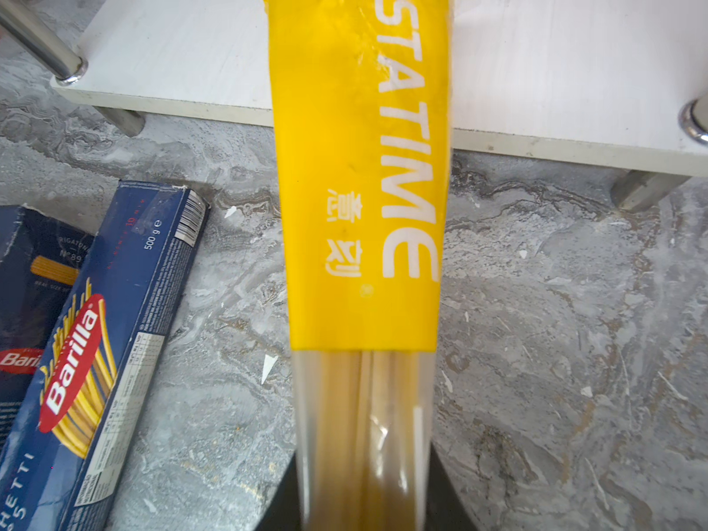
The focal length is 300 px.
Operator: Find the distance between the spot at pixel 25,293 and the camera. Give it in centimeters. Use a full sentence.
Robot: The distance between the lens and the spot at pixel 25,293 is 20.7 centimeters.
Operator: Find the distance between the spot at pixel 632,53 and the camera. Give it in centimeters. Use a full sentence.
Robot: The distance between the lens and the spot at pixel 632,53 is 16.5 centimeters.
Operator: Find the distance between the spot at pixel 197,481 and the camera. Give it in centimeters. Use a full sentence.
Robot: The distance between the lens and the spot at pixel 197,481 is 20.0 centimeters.
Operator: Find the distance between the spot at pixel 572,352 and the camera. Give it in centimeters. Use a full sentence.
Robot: The distance between the lens and the spot at pixel 572,352 is 18.4 centimeters.
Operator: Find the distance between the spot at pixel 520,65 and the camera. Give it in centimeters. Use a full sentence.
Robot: The distance between the lens and the spot at pixel 520,65 is 17.7 centimeters.
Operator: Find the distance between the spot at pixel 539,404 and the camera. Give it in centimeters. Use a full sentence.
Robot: The distance between the lens and the spot at pixel 539,404 is 17.9 centimeters.
